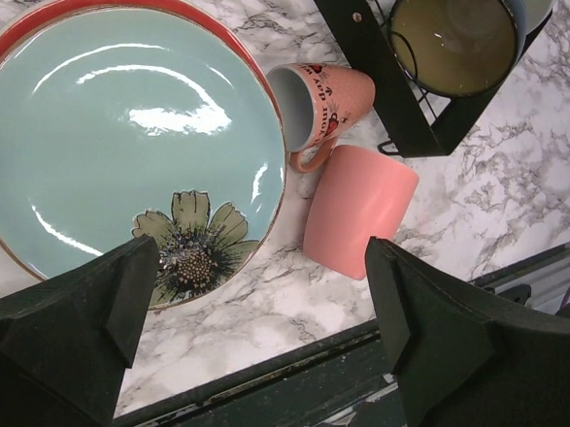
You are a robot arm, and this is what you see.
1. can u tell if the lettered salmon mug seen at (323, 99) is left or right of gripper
right
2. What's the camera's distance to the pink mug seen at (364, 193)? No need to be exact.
about 312 mm
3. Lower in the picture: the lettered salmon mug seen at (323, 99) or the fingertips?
the fingertips
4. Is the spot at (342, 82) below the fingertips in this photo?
no
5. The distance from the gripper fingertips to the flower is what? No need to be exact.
about 143 mm
